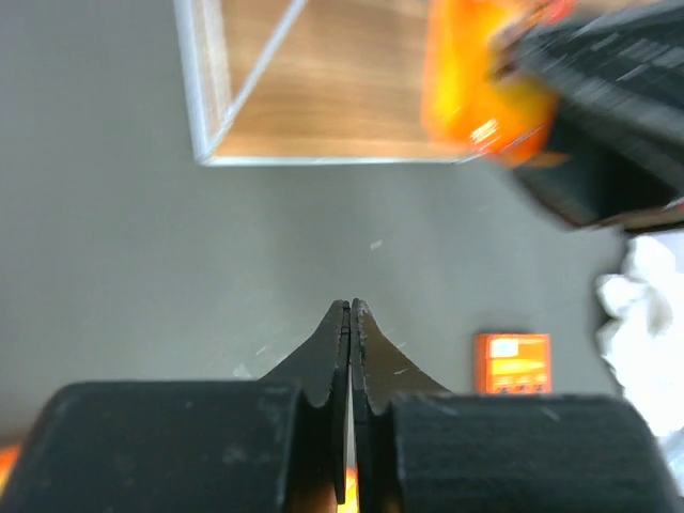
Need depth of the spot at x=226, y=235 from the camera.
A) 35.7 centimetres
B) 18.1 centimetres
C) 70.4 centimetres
A)
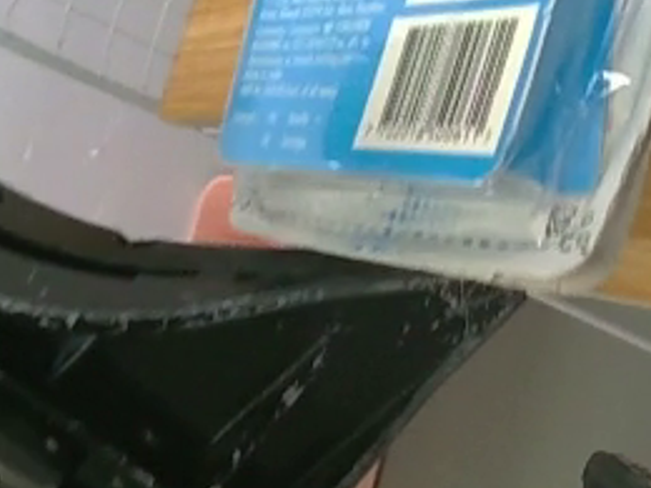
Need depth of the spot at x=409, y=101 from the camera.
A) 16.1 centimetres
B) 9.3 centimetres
A)
